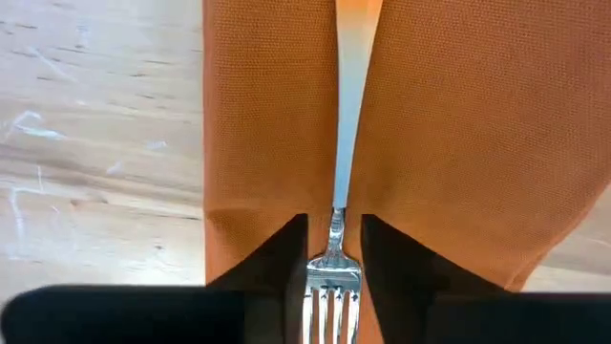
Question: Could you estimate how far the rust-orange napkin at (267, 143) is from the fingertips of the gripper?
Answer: 3.9 cm

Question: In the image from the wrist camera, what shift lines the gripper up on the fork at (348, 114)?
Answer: 0.2 cm right, 4.1 cm up

